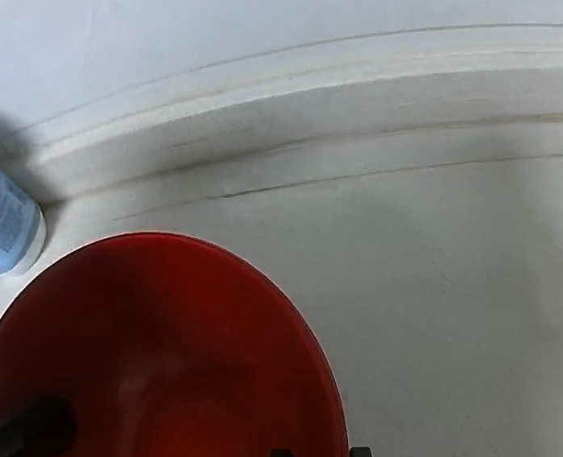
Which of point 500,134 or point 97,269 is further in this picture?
point 500,134

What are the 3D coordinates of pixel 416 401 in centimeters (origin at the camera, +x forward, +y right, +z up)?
(19.9, 5.9, -7.4)

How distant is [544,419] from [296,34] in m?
0.216

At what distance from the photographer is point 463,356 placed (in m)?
0.204

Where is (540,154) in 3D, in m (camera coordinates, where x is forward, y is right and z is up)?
(0.250, 0.143, 0.047)

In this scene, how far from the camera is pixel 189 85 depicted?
0.263 m

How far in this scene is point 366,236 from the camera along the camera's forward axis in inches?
9.75

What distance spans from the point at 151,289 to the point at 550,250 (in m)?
0.190

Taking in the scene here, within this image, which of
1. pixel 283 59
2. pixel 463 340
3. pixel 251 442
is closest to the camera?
pixel 251 442

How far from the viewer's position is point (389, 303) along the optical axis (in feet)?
0.742

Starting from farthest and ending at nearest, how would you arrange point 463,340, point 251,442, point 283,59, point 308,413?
point 283,59
point 463,340
point 251,442
point 308,413

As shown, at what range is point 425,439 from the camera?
18.9cm

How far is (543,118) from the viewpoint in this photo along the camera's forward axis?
0.258 metres

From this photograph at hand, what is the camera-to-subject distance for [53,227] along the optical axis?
1.020 feet

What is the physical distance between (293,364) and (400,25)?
189 mm

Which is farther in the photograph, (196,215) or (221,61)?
(196,215)

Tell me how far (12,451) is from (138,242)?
0.066 m

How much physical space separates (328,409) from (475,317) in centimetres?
14.2

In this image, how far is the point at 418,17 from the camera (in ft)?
0.746

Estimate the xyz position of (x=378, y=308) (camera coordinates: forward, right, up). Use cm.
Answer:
(22.6, 4.5, -3.7)

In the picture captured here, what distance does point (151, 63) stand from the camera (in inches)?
9.85

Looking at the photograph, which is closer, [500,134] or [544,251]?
[544,251]

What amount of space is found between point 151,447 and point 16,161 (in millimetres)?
231
